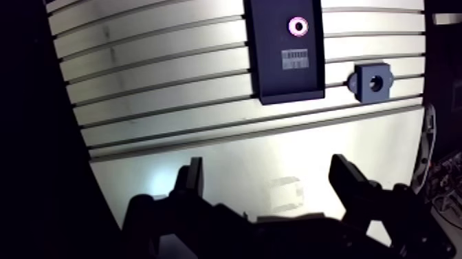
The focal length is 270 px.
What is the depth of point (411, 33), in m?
0.445
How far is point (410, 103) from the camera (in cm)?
50.8
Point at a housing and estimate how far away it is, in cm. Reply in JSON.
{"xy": [361, 93], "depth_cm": 47.2}
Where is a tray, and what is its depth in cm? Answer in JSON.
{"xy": [269, 68], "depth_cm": 46.5}
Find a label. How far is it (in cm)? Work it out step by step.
Location: (295, 58)
Edge pixels: (293, 48), (295, 68)
Size in pixels = sqrt((295 - 293)**2 + (68 - 48)**2) = 20 px
True size ~ 3.6 cm
Depth = focal length * true size / size in pixels = 270 * 3.6 / 20 = 48.6 cm
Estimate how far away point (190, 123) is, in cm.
51.2
